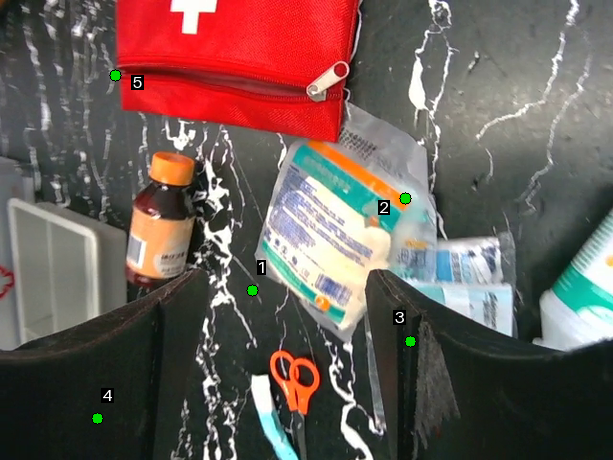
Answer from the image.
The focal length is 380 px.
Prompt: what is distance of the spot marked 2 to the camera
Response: Approximately 18.7cm.

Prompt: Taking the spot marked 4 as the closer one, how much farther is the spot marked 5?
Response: Close to 24.5cm.

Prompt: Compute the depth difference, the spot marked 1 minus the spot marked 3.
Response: Roughly 19.4cm.

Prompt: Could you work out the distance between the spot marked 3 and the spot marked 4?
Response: Around 6.7cm.

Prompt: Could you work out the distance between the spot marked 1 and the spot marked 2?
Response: They're about 14.6cm apart.

